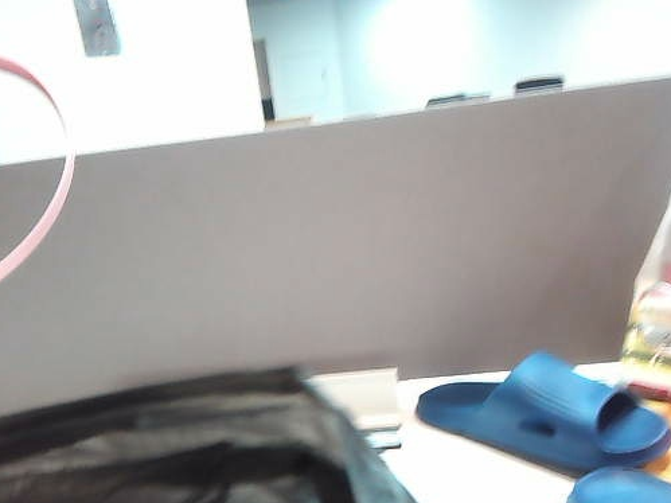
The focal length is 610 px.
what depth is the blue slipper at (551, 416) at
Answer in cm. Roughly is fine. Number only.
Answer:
57
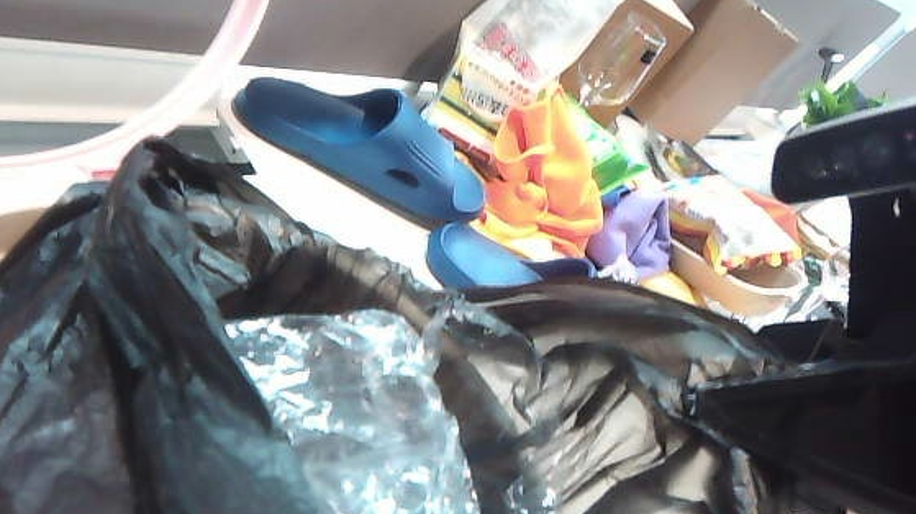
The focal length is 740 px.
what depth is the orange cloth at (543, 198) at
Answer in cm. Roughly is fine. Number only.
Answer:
86
